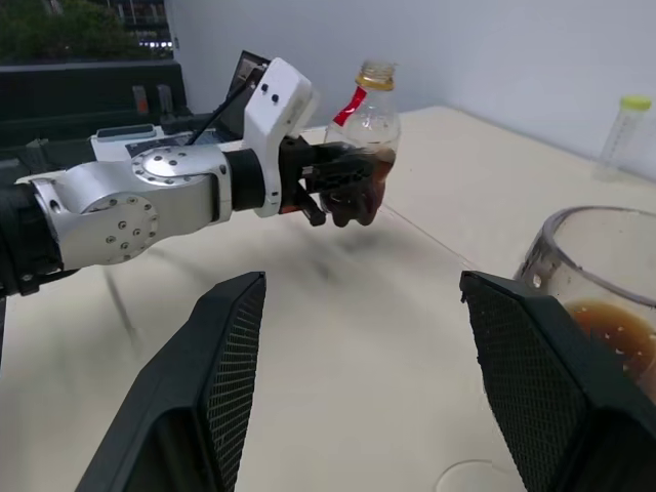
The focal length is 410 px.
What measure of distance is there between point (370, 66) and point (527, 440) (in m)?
0.316

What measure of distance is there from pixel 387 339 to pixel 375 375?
3.4 centimetres

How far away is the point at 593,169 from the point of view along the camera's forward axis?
54.7 centimetres

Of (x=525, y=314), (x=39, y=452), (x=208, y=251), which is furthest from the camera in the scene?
(x=208, y=251)

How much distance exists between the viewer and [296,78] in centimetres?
26.3

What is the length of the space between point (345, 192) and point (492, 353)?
0.265m

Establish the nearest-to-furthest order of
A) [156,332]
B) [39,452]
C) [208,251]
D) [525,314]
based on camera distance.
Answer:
[525,314] < [39,452] < [156,332] < [208,251]

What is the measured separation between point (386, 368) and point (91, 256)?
0.200 metres

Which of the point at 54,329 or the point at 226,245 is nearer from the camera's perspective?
the point at 54,329

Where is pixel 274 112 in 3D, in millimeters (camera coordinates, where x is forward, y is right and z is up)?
(273, -32, 91)

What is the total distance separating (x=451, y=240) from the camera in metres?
0.398

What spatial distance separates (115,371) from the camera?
261mm

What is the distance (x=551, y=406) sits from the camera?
6.4cm

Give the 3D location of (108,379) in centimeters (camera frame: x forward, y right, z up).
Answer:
(25.6, -13.7, -8.5)

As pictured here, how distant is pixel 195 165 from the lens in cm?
27.0

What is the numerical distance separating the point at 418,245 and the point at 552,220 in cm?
23.3

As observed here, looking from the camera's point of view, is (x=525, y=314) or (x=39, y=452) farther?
(x=39, y=452)

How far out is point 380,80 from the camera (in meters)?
0.322

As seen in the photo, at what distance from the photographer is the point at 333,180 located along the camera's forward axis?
0.326 meters

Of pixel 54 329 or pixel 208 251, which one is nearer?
pixel 54 329

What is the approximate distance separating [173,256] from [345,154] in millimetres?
176

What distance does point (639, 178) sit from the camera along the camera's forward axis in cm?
52.5

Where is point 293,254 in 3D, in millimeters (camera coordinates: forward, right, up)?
(369, -26, -7)
